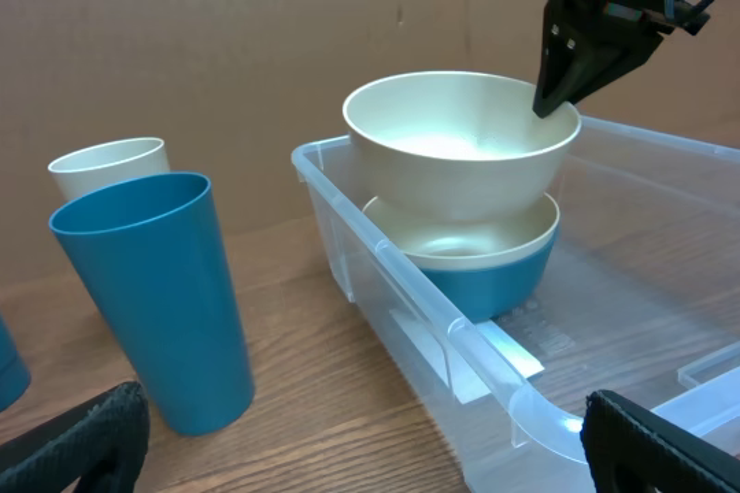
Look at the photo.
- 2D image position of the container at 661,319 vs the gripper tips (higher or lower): higher
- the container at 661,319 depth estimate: 360mm
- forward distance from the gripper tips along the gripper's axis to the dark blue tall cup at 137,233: 138mm
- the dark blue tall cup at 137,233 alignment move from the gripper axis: left: 119mm, down: 22mm
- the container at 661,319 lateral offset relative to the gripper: right: 238mm
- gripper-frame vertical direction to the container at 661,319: down
